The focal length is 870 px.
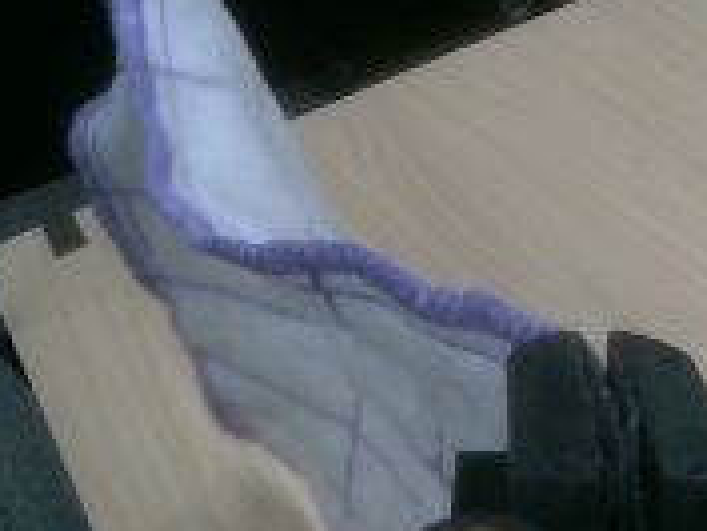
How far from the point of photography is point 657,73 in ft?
2.046

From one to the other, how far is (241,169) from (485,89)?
483 millimetres

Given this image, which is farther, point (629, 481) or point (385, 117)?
point (385, 117)

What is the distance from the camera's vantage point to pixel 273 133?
0.196 metres

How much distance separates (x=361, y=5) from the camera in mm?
1401

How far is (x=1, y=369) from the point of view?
1490 millimetres

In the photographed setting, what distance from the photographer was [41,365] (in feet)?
1.701

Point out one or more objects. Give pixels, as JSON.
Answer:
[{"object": "cloth", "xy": [265, 317]}]

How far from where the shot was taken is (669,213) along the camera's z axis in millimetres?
523

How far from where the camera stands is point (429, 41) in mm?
1511

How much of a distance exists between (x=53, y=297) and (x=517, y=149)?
30.6cm

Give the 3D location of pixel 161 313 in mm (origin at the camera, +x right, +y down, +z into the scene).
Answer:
(-108, 29, 532)

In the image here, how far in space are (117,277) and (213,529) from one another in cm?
19.1

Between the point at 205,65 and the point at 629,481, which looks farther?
the point at 205,65

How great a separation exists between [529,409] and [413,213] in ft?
1.562

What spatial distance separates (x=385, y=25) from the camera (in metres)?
1.444

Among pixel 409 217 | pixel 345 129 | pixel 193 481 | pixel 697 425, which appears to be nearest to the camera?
pixel 697 425

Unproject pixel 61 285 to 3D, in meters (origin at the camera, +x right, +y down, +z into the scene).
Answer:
(-0.172, 0.014, 0.563)
